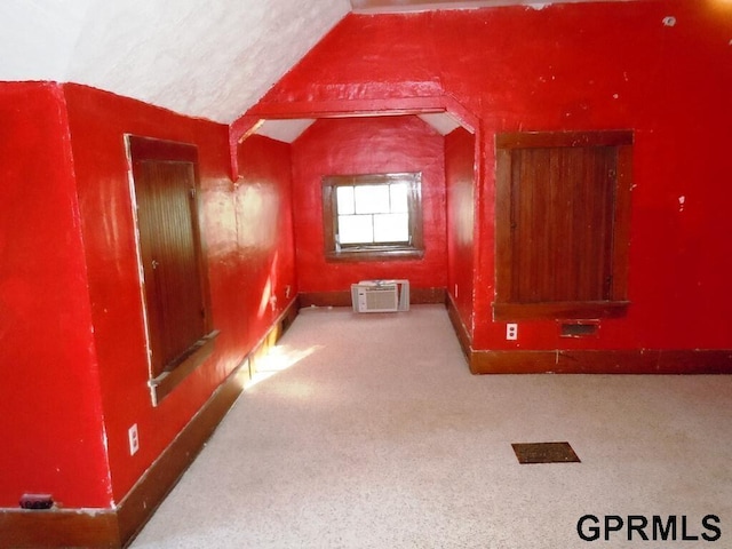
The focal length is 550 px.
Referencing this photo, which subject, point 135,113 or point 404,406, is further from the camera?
point 404,406

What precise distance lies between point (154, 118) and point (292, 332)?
11.3 ft

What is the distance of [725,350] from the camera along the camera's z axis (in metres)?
4.40

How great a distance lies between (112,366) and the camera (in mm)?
2463

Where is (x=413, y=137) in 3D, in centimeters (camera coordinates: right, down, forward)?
(59, -170, 688)

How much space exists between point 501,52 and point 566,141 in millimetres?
841

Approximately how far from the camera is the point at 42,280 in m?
2.27

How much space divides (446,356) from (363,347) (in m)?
0.85

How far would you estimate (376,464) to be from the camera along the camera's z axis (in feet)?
10.4

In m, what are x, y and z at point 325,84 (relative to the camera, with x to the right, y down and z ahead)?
(-0.31, -1.47, 4.27)

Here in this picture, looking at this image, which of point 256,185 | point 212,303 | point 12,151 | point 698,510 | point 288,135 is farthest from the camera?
point 288,135

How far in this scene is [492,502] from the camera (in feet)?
9.12

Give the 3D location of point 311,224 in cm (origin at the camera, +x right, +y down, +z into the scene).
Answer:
(-70, -64, 711)

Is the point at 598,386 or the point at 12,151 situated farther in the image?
the point at 598,386

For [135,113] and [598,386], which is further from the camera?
[598,386]

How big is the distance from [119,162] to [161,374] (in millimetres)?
1114

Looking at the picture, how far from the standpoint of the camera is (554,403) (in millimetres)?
3963

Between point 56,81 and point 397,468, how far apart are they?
2.50 metres

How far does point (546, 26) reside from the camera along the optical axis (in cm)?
415

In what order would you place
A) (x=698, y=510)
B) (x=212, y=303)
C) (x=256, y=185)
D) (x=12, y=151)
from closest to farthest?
(x=12, y=151)
(x=698, y=510)
(x=212, y=303)
(x=256, y=185)

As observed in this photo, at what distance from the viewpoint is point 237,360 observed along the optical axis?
4324 mm

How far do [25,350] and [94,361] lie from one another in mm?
297

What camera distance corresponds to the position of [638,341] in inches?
175
